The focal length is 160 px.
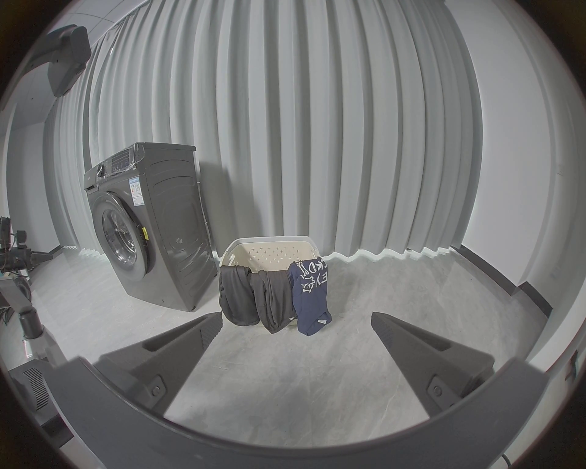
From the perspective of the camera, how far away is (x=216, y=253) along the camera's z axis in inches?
47.90

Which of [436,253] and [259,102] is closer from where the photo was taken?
[259,102]

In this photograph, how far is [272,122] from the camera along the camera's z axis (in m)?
0.821

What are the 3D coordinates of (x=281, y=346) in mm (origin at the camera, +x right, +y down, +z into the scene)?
(-50, 473, 589)

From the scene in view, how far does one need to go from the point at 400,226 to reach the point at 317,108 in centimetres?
102.9

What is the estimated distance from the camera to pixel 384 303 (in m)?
0.762

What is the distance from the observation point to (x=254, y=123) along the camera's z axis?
853 millimetres

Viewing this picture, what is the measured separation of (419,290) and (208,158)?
5.254 feet

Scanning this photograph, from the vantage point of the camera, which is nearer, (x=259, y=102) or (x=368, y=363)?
(x=368, y=363)

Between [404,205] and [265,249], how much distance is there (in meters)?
1.042

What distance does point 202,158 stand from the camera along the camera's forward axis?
2.924ft

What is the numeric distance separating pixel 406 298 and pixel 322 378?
65.7 cm

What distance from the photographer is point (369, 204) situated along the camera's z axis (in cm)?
107.8

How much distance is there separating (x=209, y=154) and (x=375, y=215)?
48.38 inches

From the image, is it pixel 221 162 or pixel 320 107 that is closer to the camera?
pixel 320 107

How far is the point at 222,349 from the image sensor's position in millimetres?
558

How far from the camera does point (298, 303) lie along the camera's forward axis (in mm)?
541

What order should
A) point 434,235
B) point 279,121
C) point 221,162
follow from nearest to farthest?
point 279,121 → point 221,162 → point 434,235

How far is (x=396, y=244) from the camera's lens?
1.156 metres

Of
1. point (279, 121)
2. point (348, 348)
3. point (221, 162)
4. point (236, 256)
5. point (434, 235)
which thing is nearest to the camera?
point (348, 348)

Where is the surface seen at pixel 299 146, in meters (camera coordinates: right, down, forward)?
(0.035, -0.520, 0.870)

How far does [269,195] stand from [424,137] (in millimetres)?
1146

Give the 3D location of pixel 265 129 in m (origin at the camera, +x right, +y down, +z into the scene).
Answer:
(-0.160, -0.607, 0.818)
